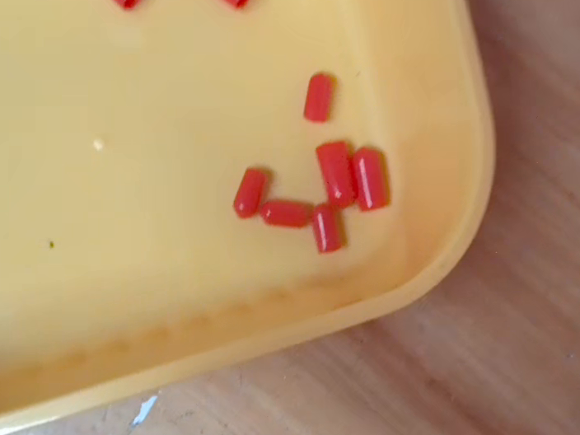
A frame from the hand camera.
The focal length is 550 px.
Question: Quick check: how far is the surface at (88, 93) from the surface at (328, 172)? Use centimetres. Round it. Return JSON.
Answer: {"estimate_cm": 10}

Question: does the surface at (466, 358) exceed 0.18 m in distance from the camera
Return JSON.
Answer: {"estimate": true}

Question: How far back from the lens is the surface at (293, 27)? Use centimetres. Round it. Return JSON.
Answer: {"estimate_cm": 24}

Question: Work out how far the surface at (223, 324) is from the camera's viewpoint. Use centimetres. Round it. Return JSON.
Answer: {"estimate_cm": 21}

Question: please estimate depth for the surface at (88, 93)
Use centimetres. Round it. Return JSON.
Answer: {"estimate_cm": 22}

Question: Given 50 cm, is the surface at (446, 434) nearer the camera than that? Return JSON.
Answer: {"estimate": true}

